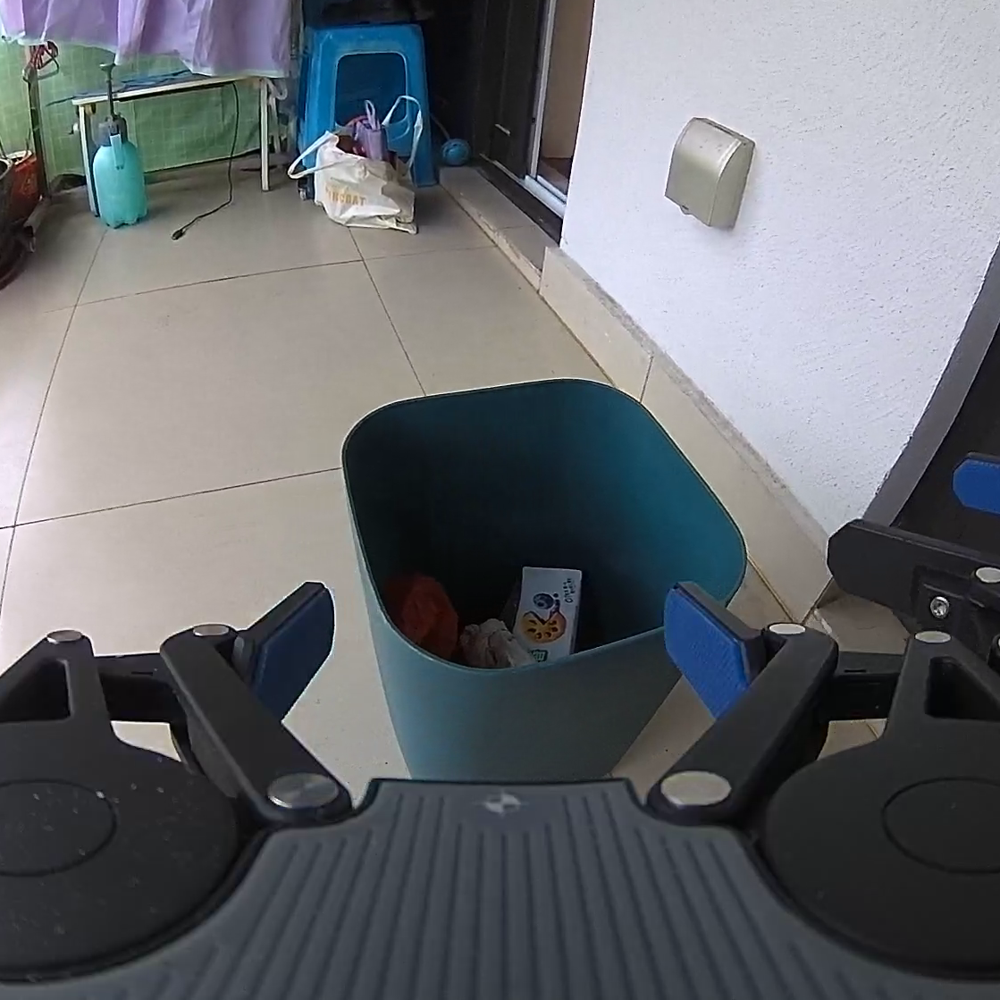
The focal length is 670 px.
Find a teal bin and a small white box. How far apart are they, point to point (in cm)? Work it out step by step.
Teal bin: at (534, 554), depth ≈ 57.9 cm
Small white box: at (550, 614), depth ≈ 53.7 cm
Gap in the image plane ≈ 4.5 cm
Depth gap = 57.9 − 53.7 = 4.2 cm
Straight-line distance = √(gap in the image plane² + depth gap²) = √(4.5² + 4.2²) = 6.2 cm
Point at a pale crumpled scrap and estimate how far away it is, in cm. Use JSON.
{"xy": [494, 643], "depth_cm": 48.9}
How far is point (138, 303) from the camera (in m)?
1.10
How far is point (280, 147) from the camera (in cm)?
154.7
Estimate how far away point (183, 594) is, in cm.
64.4
